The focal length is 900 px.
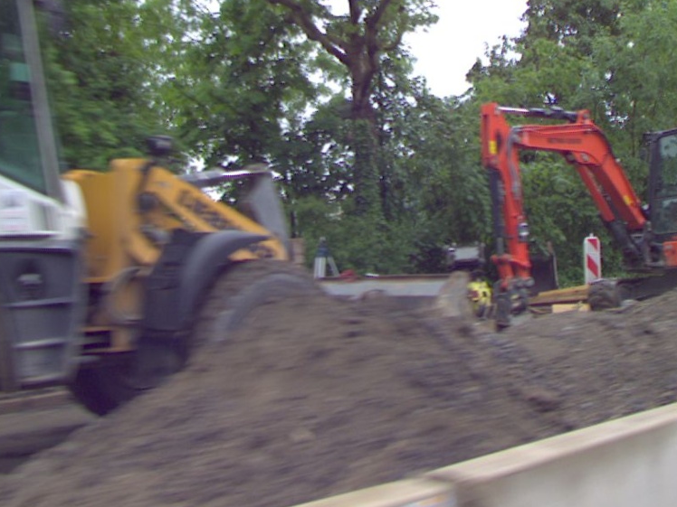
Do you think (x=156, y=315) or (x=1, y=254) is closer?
(x=1, y=254)

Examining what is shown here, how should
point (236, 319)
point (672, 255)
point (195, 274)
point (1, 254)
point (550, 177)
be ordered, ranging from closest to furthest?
1. point (1, 254)
2. point (236, 319)
3. point (195, 274)
4. point (672, 255)
5. point (550, 177)

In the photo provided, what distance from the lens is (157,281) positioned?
6126mm

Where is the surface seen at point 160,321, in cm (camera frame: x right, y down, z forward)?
(-118, 43, 597)

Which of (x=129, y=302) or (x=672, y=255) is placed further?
(x=672, y=255)

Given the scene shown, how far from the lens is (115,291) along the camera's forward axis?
6.20 m

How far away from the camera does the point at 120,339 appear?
6217 mm

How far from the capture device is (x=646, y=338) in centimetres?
522

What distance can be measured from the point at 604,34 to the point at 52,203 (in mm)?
24313

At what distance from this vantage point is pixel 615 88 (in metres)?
21.4

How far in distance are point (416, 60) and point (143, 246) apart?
61.3 ft

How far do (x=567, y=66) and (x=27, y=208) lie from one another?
20.0m

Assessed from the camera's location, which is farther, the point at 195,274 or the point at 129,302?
the point at 129,302

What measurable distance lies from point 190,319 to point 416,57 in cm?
1904

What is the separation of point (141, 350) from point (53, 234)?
104 cm

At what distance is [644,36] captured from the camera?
21.8 metres

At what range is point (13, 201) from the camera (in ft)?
17.3

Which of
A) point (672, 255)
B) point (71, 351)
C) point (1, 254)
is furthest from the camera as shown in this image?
point (672, 255)

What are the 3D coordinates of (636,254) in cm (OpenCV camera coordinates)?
(396, 1, 1205)

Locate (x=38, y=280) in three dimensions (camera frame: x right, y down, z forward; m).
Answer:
(-1.72, 0.15, 5.12)

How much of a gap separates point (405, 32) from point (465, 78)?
11.0m

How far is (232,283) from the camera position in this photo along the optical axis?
5915 mm

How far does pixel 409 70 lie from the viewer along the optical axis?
21447 millimetres
